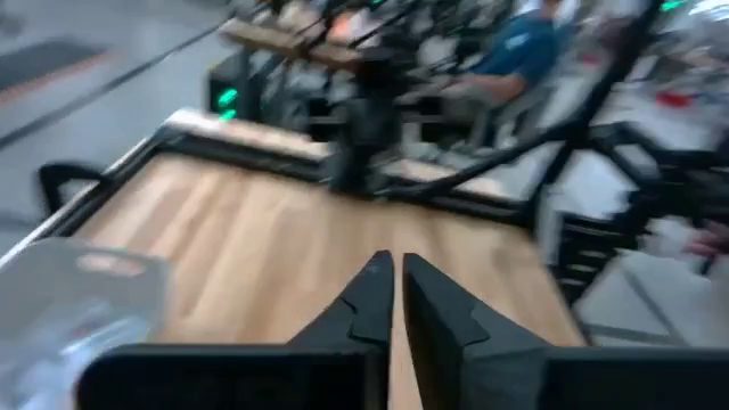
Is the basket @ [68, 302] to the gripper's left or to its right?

left

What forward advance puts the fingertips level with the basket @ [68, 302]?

239 millimetres

